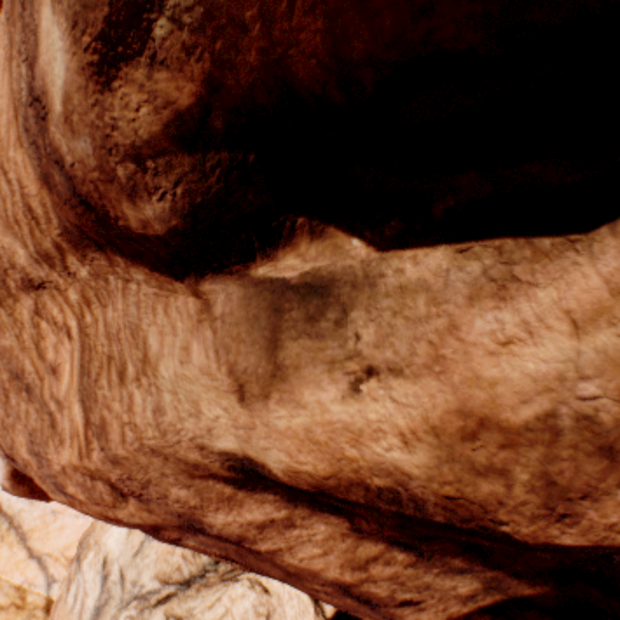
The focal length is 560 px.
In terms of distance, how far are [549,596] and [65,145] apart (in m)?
6.08

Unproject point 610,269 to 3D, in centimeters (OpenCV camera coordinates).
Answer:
(137, -20, 267)

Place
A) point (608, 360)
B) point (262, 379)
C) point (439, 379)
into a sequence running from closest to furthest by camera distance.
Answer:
point (608, 360) → point (439, 379) → point (262, 379)

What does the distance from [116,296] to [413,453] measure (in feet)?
9.25

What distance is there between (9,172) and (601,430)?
467cm

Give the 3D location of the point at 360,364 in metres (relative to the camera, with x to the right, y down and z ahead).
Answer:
(0.30, 0.32, 3.47)

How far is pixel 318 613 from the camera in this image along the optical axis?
16.4 meters

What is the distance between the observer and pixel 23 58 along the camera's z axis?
413 cm

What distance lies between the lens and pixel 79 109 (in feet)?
10.5

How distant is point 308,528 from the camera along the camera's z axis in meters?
5.39

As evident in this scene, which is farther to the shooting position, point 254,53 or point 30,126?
point 30,126

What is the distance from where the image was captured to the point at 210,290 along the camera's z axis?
399cm

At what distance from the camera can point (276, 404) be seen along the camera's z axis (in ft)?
12.4

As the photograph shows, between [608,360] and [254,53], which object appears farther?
[608,360]

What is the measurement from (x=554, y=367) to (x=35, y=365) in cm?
482

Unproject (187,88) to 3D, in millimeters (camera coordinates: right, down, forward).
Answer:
(-623, -1128, 2719)

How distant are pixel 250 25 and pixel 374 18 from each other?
545mm

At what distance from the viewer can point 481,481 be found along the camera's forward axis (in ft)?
10.2

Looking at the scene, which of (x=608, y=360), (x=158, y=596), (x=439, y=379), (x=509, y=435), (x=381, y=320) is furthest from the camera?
(x=158, y=596)

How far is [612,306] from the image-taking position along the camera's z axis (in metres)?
2.68

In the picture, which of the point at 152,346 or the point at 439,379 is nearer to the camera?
the point at 439,379

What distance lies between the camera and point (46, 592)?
18823mm

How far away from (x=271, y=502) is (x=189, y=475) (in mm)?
771
